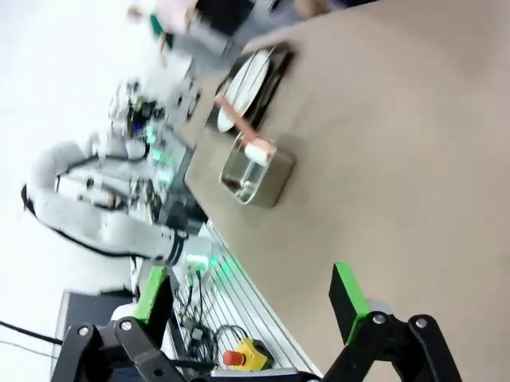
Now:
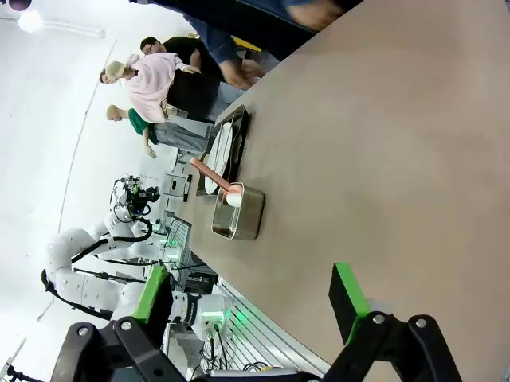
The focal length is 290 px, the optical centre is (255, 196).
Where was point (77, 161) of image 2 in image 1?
[84, 61]
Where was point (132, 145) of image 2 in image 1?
[144, 52]
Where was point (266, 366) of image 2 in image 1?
[246, 336]
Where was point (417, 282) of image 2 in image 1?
[464, 351]
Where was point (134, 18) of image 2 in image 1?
out of view
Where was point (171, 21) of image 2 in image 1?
out of view
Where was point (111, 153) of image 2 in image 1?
[121, 58]
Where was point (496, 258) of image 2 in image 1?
out of view
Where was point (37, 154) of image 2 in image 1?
[44, 50]
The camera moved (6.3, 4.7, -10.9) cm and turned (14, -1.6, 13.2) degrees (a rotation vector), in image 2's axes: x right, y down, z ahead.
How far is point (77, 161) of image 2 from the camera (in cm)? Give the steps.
Match in image 1: (84, 61)
Lens distortion: too large to triangulate
Depth by eye ≈ 380.2 cm
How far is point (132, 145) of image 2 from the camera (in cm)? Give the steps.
Match in image 1: (144, 52)
Lens distortion: too large to triangulate
Depth by eye ≈ 411.4 cm
